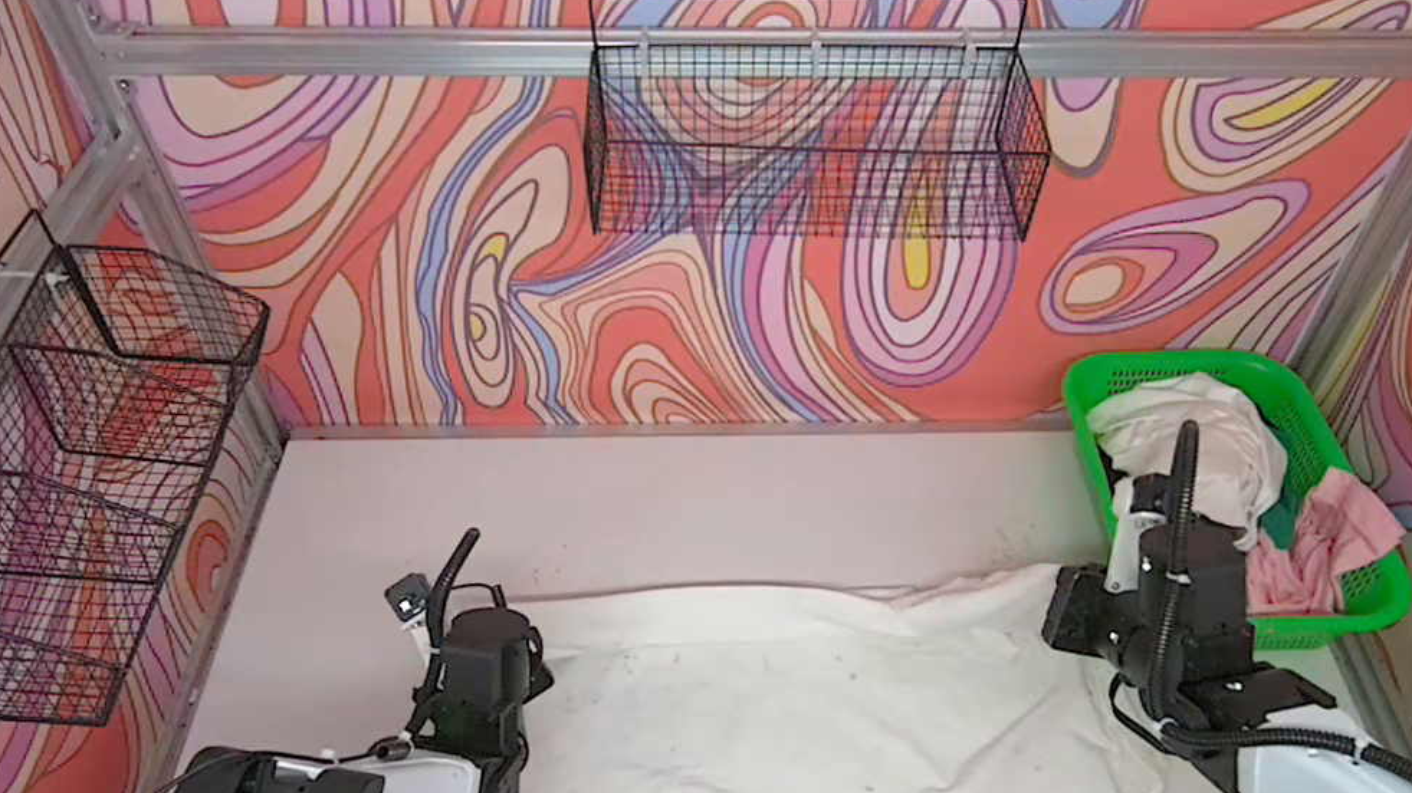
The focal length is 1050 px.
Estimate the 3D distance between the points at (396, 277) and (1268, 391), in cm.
96.5
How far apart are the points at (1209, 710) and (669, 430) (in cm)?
77.6
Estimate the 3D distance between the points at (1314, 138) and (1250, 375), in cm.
27.1
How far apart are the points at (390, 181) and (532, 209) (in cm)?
13.9
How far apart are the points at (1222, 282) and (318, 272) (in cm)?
96.9
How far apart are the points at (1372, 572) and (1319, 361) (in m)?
0.288
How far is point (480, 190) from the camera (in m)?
1.052
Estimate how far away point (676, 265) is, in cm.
112.5
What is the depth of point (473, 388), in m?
1.235
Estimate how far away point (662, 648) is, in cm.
103.0
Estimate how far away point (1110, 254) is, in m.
1.117
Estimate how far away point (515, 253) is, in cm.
110.7
